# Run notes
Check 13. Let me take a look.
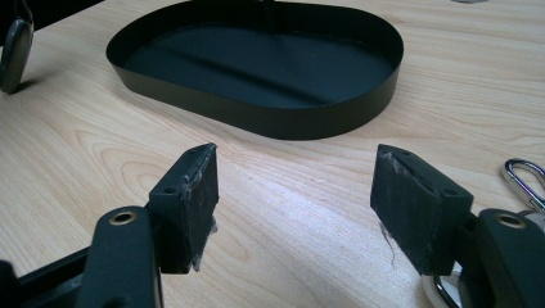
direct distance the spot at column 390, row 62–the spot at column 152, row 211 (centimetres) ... 23.3
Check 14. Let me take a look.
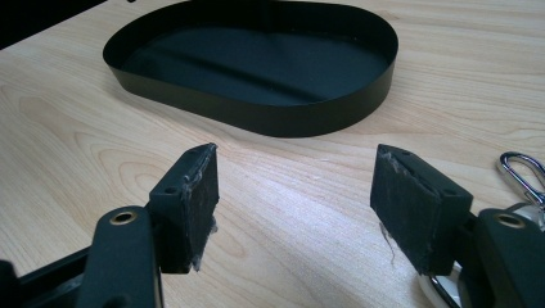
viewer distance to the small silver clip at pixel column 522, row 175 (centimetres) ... 15.4
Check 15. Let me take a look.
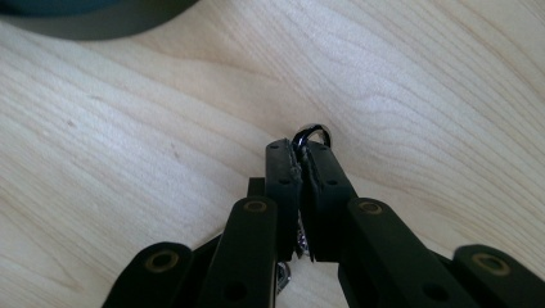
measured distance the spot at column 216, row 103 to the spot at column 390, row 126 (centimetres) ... 8.0
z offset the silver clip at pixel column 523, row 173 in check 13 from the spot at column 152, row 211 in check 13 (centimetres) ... 8.5
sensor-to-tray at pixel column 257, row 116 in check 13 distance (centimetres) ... 19.4
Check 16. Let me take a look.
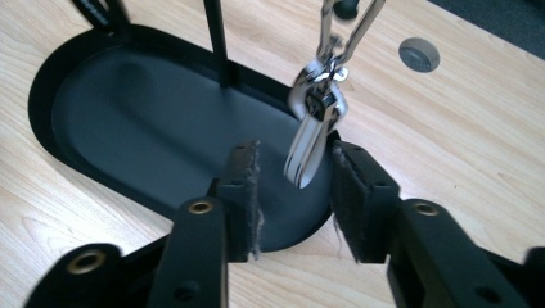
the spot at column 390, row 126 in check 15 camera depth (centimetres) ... 12.9
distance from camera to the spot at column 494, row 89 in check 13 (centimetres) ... 20.8
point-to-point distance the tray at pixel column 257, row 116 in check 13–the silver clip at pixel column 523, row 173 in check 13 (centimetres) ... 16.2
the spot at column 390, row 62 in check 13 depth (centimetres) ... 23.9
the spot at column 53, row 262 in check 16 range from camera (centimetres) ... 23.2
